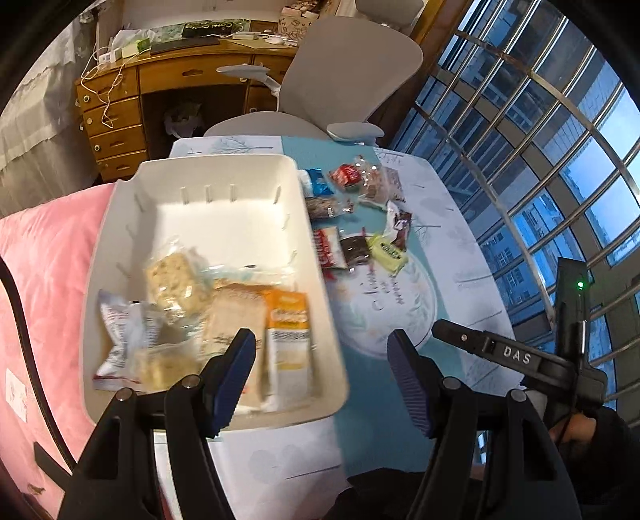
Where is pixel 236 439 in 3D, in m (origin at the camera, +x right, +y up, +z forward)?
(-0.090, -0.183, 0.214)

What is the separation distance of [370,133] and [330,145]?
0.479ft

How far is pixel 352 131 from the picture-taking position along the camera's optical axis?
1.721 feet

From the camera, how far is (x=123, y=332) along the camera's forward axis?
169 mm

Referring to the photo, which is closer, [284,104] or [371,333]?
[371,333]

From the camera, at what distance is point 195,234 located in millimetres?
316

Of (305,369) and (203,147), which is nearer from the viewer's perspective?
(305,369)

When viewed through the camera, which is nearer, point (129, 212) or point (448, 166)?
point (129, 212)

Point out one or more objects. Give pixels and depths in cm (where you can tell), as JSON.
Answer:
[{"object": "barred window", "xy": [560, 159]}, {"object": "grey office chair", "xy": [352, 67], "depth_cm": 61.4}, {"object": "white plastic bin", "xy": [119, 223], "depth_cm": 23.5}, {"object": "orange-and-white packet", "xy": [288, 336], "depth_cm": 23.5}, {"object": "silver bag", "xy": [123, 332], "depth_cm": 16.9}, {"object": "pale cracker pack", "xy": [175, 284], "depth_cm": 24.2}]

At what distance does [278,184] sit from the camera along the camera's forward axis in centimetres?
34.9

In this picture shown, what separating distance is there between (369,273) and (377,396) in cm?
18.0

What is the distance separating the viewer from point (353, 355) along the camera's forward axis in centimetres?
29.9

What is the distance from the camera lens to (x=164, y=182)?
287mm

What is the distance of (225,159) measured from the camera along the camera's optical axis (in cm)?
29.0

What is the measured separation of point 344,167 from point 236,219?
21.3 centimetres

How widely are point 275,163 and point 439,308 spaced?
0.339 m

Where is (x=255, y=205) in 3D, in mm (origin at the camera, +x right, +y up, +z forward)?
(-98, 102, 367)

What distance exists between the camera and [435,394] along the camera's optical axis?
0.226 feet
